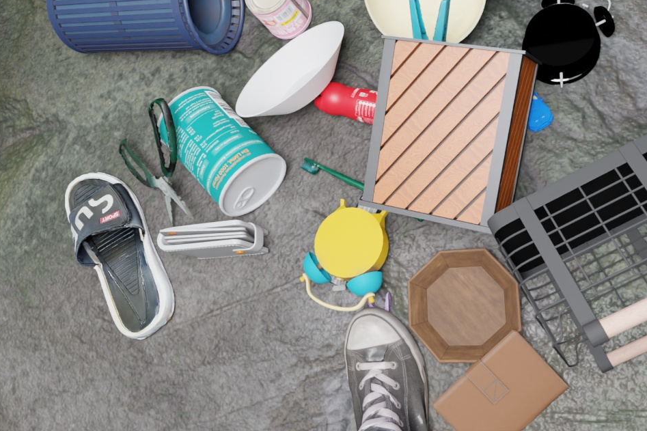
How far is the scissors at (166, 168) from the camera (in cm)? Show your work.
Edge pixels: (148, 108), (173, 219)
True size across the view ≈ 14.9 cm
Size in the image = √((173 - 148)² + (219 - 108)²) = 114 px
Focal length ≈ 630 px
Depth = focal length × true size / size in the image = 630 × 14.9 / 114 = 82.3 cm
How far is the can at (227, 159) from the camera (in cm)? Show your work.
Edge pixels: (170, 101), (268, 200)
True size across the view ≈ 17.9 cm
Size in the image = √((268 - 170)² + (200 - 101)²) = 139 px
Depth = focal length × true size / size in the image = 630 × 17.9 / 139 = 81.1 cm
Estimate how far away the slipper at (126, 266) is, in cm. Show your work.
Edge pixels: (83, 174), (147, 337)
True size across the view ≈ 23.9 cm
Size in the image = √((147 - 83)² + (337 - 174)²) = 175 px
Depth = focal length × true size / size in the image = 630 × 23.9 / 175 = 86.0 cm
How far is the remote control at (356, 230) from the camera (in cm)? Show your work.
Edge pixels: (344, 199), (344, 280)
True size across the view ≈ 10.0 cm
Size in the image = 280 - 199 = 81 px
Depth = focal length × true size / size in the image = 630 × 10.0 / 81 = 77.8 cm
